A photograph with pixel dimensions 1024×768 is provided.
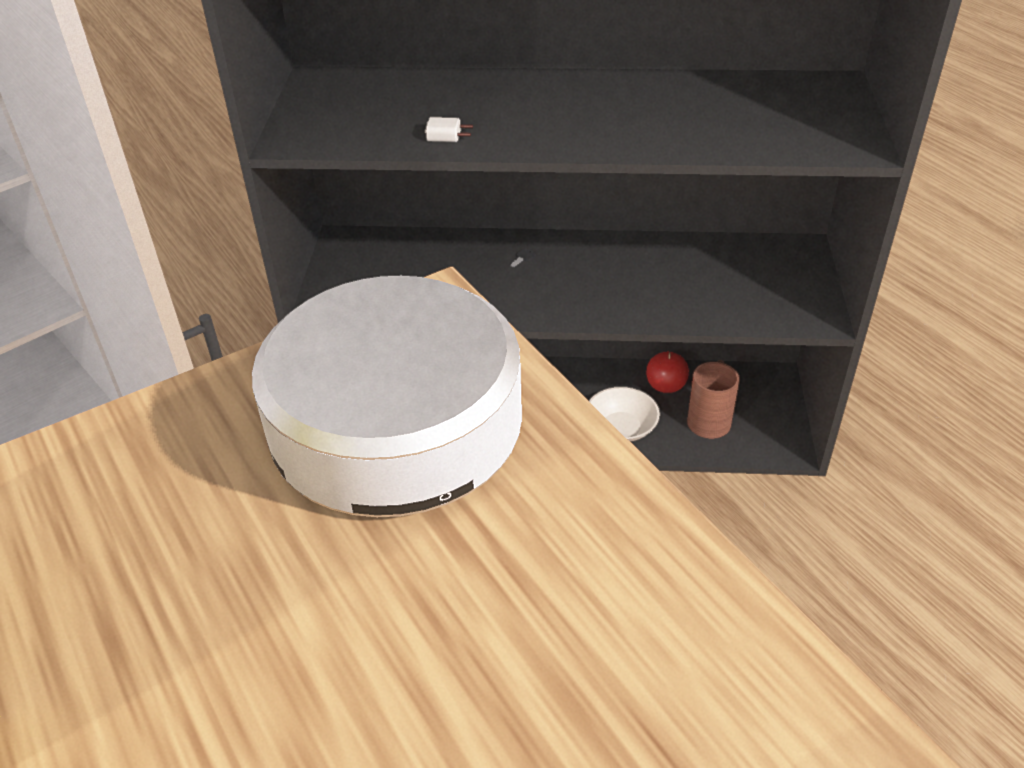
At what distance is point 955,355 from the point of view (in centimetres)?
165.7

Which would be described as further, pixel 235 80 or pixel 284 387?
pixel 235 80

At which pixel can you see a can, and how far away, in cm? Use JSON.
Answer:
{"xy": [389, 395], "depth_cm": 30.4}

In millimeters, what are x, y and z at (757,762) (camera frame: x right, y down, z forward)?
(62, 95, 255)

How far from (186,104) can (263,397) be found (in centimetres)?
224.5

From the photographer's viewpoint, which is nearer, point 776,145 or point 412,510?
point 412,510

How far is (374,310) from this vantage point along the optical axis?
0.334 m

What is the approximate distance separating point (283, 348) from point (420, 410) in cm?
5.4

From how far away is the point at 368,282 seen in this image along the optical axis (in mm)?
345

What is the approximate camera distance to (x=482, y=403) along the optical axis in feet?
0.991

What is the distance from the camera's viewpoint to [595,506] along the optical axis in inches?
12.44

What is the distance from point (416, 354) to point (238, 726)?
4.71 inches

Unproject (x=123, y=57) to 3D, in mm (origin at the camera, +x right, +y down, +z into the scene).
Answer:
(-974, -819, 2532)

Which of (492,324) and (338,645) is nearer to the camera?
(338,645)

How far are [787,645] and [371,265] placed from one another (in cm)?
121.2

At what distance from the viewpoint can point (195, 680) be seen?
27.5 centimetres

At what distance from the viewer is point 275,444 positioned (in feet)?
1.018

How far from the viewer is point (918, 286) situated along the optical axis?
70.49 inches
